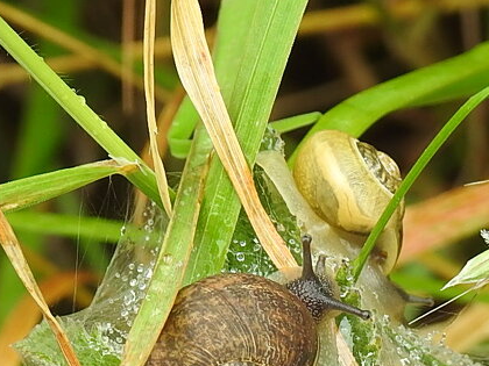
Seen from the camera, the snail shell at 235,353 lies at a depth of 220 millimeters.
